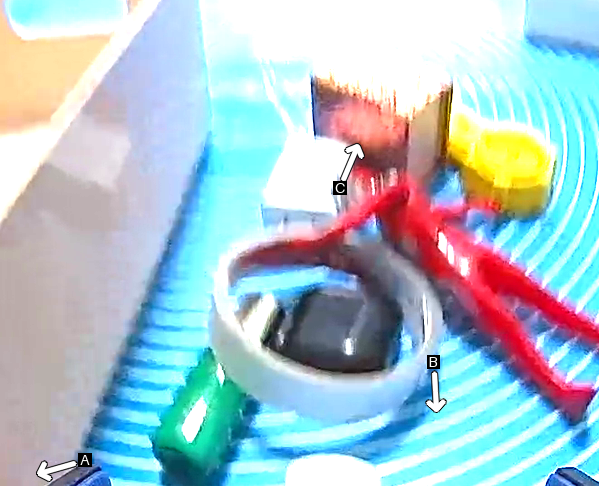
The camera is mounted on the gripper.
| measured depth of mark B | 24.4 cm |
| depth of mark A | 20.2 cm |
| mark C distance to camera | 32.4 cm |
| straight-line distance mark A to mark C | 20.6 cm |
